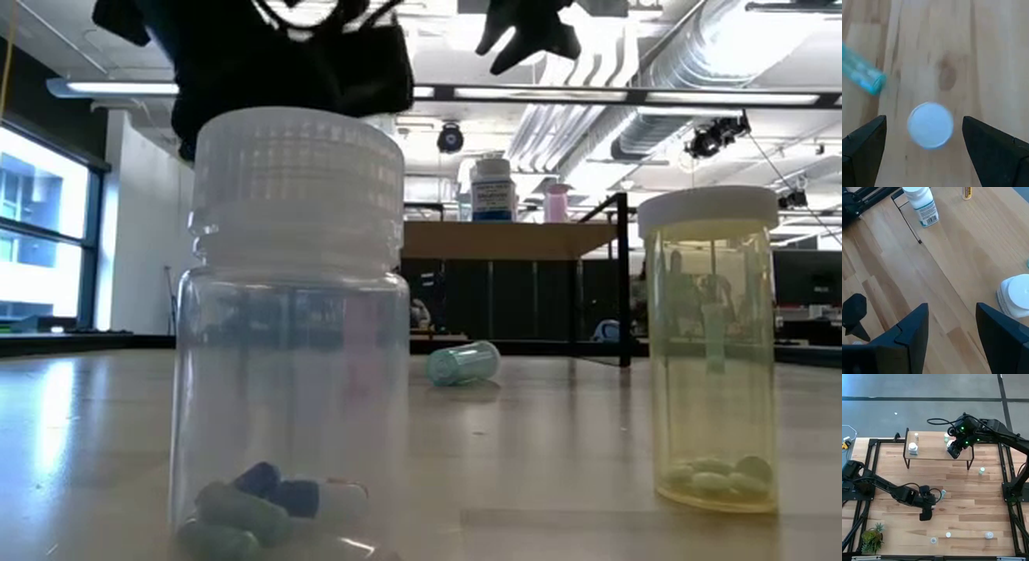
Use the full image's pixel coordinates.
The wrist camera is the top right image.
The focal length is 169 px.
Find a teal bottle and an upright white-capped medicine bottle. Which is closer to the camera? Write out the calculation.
Teal bottle: at (853, 67), depth ≈ 16.0 cm
Upright white-capped medicine bottle: at (930, 125), depth ≈ 9.8 cm
Depths: 9.8 < 16.0
Closer to the camera: upright white-capped medicine bottle
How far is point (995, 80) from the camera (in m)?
0.167
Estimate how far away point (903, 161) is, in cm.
15.4
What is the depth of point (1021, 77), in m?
0.166
